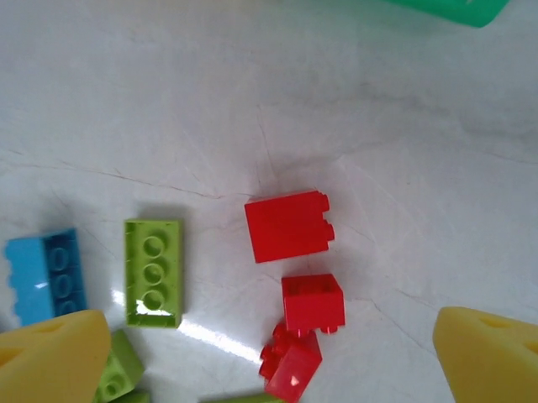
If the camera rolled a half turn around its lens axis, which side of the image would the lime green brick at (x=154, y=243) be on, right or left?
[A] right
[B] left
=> [A] right
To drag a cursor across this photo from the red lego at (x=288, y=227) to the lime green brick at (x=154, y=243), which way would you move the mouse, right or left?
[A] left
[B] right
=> [A] left
